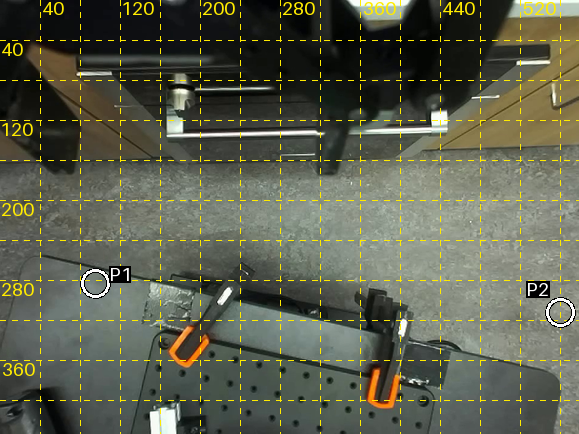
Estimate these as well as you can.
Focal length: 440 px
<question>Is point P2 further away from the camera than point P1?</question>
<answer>yes</answer>
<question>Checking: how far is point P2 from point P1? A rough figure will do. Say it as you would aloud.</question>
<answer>one thousand three hundred sixty-four millimetres</answer>
